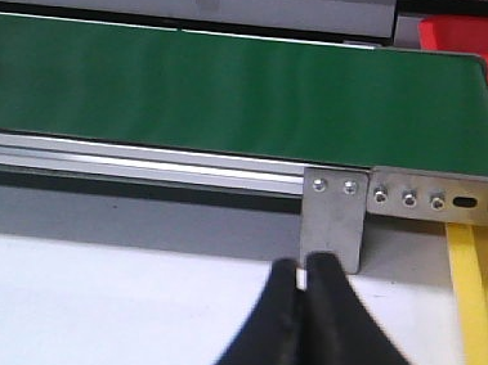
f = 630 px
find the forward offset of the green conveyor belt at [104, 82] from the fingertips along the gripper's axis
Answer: 271 millimetres
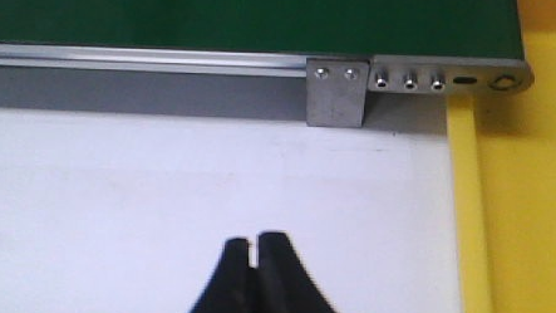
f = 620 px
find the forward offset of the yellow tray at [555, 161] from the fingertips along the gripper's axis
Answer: 225 millimetres
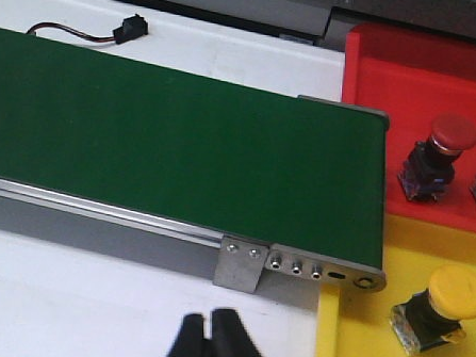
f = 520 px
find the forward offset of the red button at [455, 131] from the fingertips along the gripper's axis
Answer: 319 millimetres
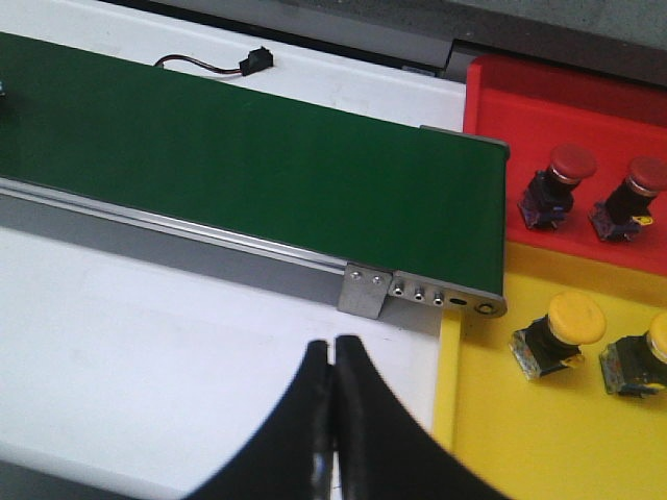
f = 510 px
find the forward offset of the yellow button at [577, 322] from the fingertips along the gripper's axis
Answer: 198 millimetres
